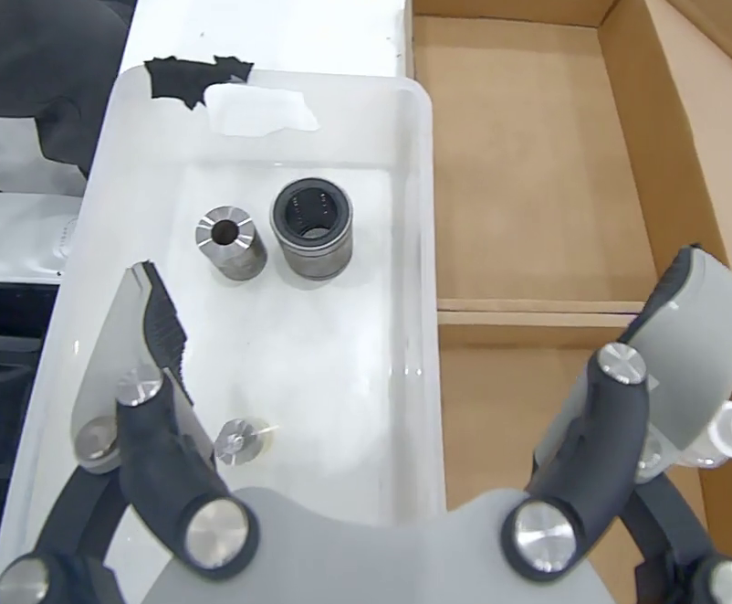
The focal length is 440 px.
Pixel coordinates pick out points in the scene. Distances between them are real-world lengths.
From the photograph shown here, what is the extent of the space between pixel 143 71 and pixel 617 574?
449mm

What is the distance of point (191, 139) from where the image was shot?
1.085 feet

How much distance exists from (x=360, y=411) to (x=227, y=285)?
0.13 meters

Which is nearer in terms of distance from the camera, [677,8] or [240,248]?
[240,248]

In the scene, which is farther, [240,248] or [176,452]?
[240,248]

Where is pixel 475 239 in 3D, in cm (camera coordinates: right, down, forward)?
(8.6, -4.9, 34.5)

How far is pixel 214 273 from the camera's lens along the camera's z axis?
33.9 cm

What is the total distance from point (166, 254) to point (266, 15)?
0.26 metres

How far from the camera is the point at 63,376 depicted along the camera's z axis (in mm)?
236

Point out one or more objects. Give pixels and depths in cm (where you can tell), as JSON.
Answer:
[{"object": "clear plastic tray", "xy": [415, 135]}, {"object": "small metal bushing", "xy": [231, 242], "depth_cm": 30.6}, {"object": "small metal disc", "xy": [245, 441], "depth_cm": 27.2}, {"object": "black-cored linear bearing", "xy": [311, 227]}]

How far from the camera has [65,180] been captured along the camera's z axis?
0.97 metres

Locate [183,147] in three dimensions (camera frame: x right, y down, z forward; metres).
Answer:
(-0.147, -0.121, 0.340)

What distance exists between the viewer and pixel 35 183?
0.97 metres

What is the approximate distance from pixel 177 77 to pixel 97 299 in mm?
145

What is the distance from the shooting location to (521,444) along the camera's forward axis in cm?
31.1

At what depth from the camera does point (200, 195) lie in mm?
352

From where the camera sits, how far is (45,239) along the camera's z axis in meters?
0.59

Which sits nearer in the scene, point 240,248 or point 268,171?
point 240,248
